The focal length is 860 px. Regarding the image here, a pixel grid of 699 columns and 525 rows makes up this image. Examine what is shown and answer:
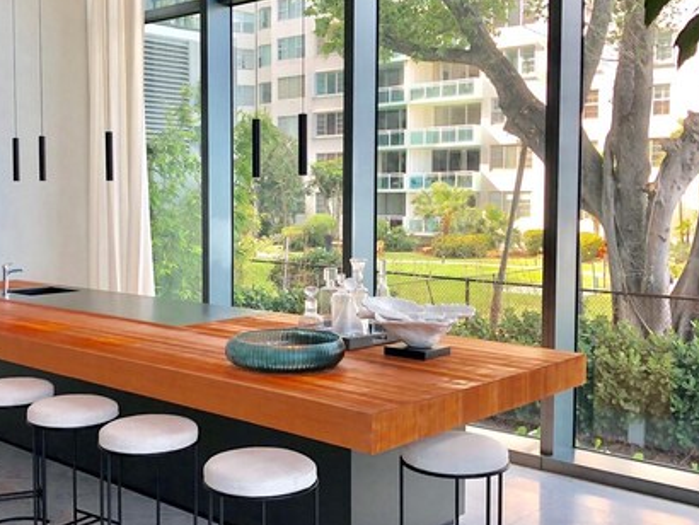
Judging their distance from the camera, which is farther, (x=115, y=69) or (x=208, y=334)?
(x=115, y=69)

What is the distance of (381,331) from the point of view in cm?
358

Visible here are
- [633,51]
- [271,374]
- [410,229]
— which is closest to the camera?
[271,374]

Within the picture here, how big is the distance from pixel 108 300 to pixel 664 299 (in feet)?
9.71

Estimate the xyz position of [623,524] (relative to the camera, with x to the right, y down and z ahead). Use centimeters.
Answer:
(118, 113, 386)

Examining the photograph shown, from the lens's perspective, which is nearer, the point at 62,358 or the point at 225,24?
the point at 62,358

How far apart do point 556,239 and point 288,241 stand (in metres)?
2.29

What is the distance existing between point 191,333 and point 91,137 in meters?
3.65

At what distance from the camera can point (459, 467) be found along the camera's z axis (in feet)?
8.84

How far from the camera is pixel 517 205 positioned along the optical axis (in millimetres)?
5095

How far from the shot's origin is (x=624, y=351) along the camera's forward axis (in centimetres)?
455

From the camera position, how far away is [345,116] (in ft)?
16.9

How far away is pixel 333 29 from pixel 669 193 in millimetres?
2425

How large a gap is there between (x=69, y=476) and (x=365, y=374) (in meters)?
2.12

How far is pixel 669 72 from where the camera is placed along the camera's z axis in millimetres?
4448

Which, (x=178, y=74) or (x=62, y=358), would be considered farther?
(x=178, y=74)

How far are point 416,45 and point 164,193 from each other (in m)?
2.66

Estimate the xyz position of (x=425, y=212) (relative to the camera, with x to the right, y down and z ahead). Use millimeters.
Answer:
(470, -316, 5400)

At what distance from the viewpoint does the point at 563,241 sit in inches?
175

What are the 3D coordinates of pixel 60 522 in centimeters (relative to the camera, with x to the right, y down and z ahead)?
(-125, 113, 368)

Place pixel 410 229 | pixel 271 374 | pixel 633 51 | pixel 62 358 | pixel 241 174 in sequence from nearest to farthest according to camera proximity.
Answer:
pixel 271 374
pixel 62 358
pixel 633 51
pixel 410 229
pixel 241 174

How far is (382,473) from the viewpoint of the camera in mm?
3374

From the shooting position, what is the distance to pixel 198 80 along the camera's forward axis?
22.2 ft
